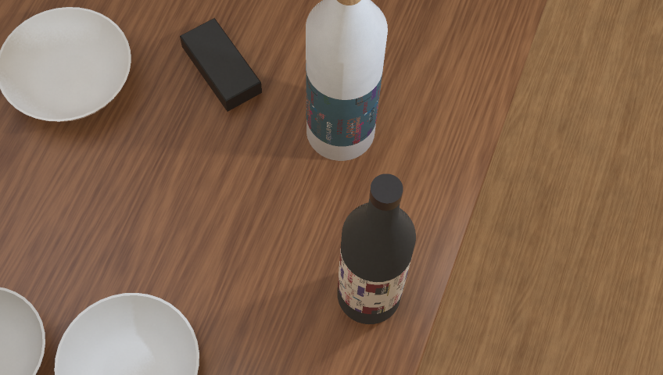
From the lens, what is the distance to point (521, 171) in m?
2.149

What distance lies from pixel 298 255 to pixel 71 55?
410mm

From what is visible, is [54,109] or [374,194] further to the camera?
[54,109]

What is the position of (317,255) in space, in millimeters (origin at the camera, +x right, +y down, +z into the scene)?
(-17, 82, 1201)

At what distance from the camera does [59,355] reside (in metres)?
1.099

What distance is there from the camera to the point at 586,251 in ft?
6.808

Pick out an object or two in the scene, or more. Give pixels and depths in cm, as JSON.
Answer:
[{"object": "bottle", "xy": [375, 254], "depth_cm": 98.2}]

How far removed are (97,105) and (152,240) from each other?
0.197 meters

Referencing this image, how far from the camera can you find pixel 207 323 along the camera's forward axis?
116.3 centimetres

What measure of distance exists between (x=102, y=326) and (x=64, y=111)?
297 millimetres

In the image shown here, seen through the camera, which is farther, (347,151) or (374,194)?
(347,151)

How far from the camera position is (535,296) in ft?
6.664

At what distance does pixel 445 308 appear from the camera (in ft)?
6.615

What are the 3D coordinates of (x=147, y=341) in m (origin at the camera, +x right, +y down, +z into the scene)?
(-0.213, 0.178, 1.148)

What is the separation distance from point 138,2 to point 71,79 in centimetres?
14.6

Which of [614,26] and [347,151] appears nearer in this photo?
[347,151]

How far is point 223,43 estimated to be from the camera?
50.77 inches

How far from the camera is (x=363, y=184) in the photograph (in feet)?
4.073
